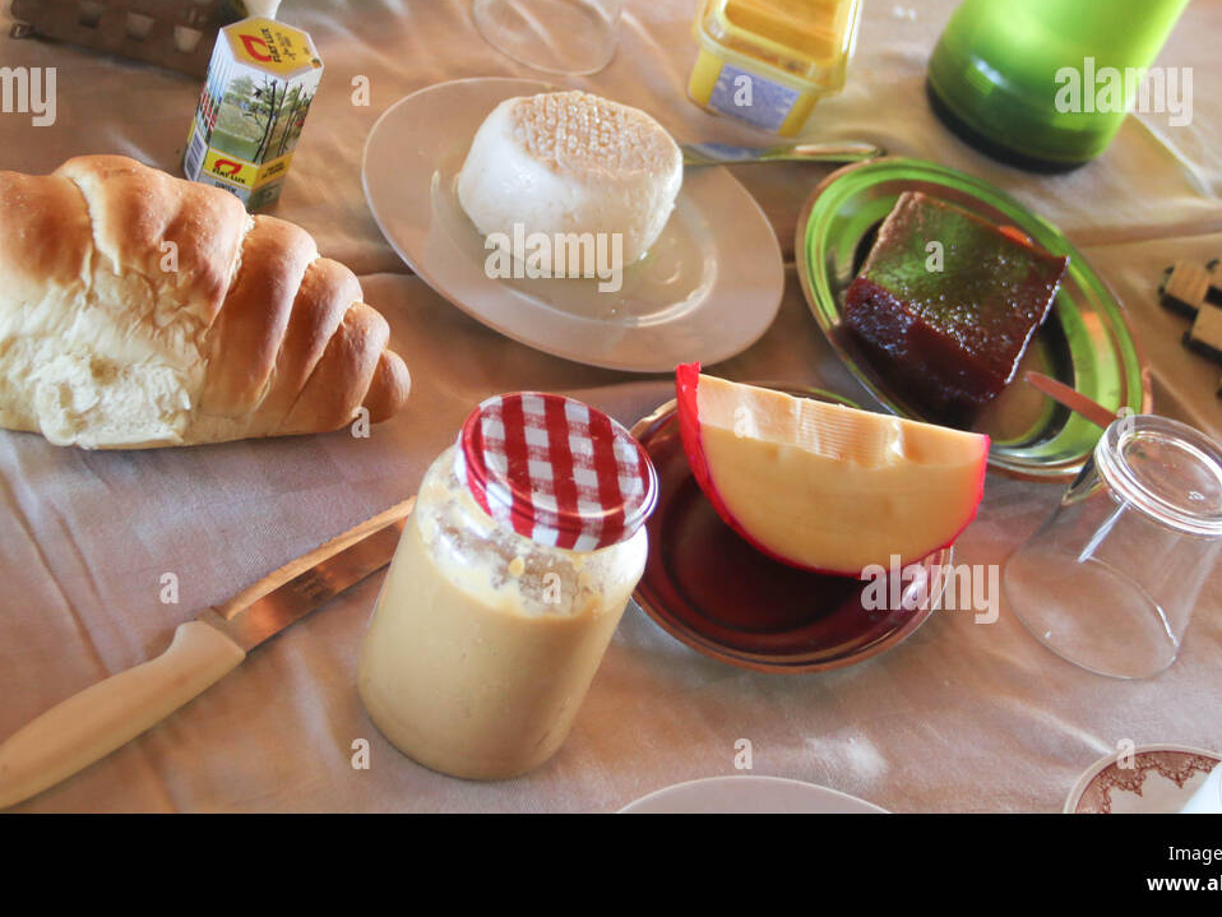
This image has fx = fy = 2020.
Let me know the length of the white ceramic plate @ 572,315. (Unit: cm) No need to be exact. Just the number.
20
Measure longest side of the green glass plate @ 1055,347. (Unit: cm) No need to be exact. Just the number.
19
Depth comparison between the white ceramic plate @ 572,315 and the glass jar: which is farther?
white ceramic plate
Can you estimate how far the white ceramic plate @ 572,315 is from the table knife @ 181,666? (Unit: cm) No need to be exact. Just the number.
27
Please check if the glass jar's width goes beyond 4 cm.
Yes
